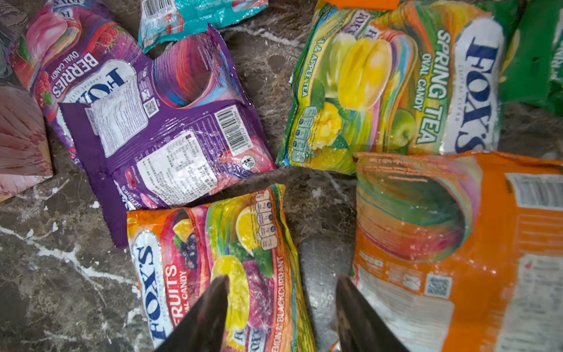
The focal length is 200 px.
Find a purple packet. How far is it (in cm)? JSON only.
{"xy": [170, 146], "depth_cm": 16.0}
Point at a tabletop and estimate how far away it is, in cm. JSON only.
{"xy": [61, 274], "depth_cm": 21.8}
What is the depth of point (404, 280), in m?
0.112
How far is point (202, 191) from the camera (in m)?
0.168
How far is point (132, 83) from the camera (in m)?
0.170
